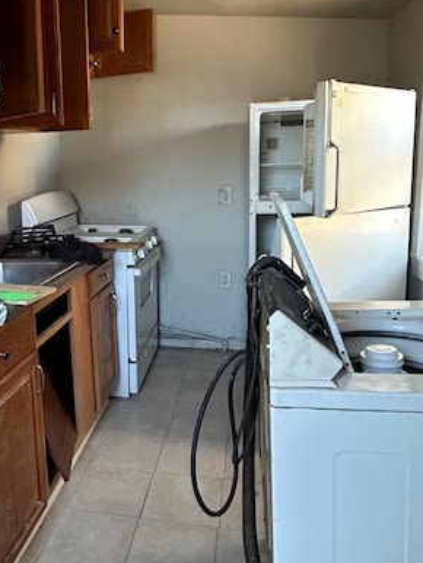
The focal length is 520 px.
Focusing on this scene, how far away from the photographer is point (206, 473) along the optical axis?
235 cm

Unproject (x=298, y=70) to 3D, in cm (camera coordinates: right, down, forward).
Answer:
(53, -136, 342)

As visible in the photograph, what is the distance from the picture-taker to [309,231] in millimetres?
2481

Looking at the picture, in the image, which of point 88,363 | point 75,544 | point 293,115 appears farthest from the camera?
point 293,115

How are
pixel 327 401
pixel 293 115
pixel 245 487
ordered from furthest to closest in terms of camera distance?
pixel 293 115 > pixel 245 487 > pixel 327 401

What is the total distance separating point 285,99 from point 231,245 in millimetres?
1000

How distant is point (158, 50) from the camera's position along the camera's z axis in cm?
338

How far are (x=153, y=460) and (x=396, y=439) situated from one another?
59.9 inches

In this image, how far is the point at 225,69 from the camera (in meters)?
3.41

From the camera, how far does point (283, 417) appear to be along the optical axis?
3.67 feet

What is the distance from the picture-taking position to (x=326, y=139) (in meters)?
2.27

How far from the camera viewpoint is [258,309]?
5.08 feet

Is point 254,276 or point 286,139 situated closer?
point 254,276

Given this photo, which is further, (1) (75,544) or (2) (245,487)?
(1) (75,544)

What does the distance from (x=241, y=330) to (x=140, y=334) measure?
92 centimetres

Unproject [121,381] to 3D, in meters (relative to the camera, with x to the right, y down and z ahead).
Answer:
(-0.53, 0.56, 2.98)

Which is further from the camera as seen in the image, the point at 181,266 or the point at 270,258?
the point at 181,266

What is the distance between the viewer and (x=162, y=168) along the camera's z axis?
3.56 m

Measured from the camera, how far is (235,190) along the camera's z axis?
356 centimetres

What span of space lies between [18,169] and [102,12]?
3.33 ft

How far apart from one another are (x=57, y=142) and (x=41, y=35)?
6.20 ft

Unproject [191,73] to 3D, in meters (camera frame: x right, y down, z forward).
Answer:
(-0.15, -1.38, 3.41)

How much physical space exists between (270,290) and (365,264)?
60.1 inches
